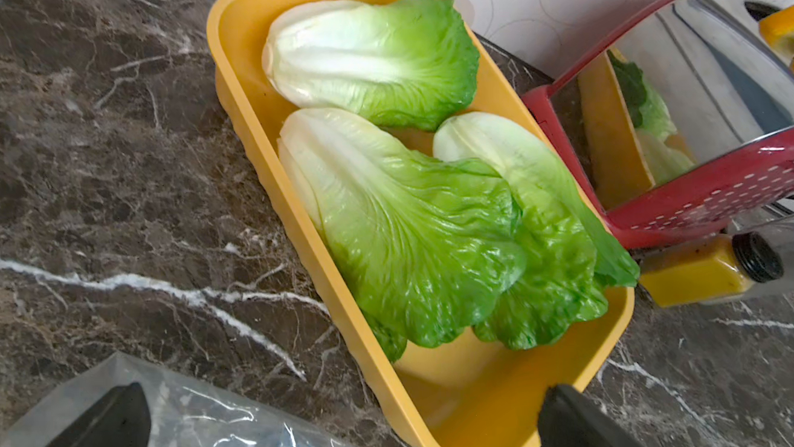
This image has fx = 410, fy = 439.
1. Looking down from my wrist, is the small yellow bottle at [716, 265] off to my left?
No.
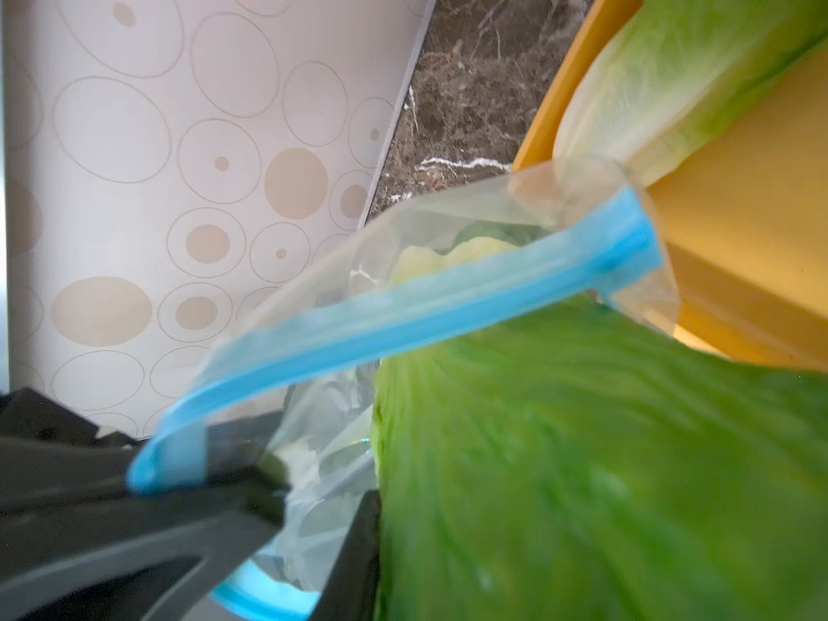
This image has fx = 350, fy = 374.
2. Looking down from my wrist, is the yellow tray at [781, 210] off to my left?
No.
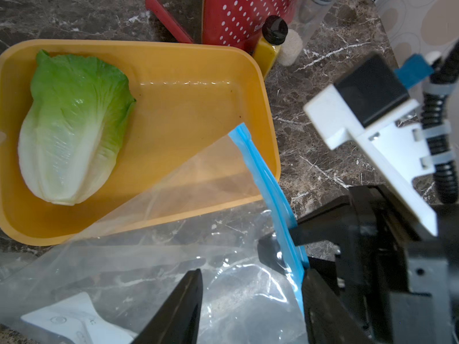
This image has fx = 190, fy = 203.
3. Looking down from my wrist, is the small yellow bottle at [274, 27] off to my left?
No.
